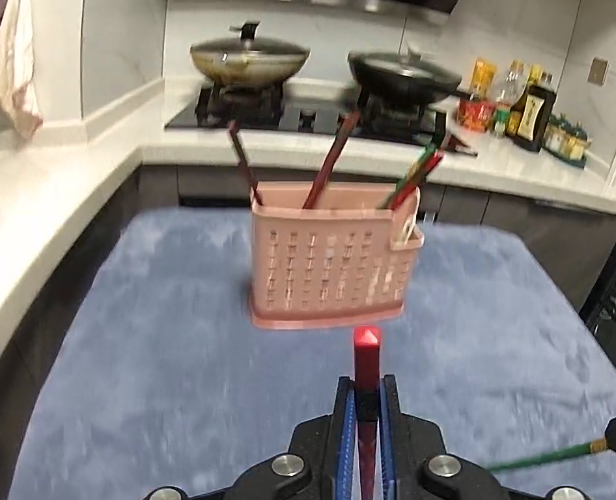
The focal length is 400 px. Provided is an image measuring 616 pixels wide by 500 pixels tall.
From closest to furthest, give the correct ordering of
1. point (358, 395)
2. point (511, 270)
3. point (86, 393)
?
point (358, 395), point (86, 393), point (511, 270)

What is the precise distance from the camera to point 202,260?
0.54m

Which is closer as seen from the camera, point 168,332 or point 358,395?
point 358,395

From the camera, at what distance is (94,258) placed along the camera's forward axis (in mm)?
602

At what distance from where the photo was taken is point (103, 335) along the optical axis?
40.8cm

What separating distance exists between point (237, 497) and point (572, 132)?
1.39 m

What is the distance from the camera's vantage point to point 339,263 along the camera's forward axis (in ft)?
1.34

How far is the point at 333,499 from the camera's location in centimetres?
6.8

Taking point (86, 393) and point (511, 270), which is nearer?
point (86, 393)

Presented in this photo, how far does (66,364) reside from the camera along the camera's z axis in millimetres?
366

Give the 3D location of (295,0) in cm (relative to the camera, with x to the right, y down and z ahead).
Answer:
(-6.4, -77.8, 107.6)

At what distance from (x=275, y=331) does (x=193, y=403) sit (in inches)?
5.06

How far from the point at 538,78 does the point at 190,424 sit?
4.293ft

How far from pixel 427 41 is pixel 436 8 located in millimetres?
148

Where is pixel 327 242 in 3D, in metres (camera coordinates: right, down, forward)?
(0.019, -0.007, 0.393)

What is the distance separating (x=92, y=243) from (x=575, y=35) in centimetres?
164.8

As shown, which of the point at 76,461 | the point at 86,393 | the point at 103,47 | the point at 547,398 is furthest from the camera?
the point at 103,47

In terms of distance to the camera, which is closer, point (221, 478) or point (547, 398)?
point (221, 478)

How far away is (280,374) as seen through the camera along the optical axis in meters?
0.39

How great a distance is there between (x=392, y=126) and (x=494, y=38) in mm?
630

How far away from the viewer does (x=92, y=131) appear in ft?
2.52

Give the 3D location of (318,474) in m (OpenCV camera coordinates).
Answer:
(0.001, 0.048, 0.076)

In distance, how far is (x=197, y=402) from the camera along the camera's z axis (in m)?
0.35
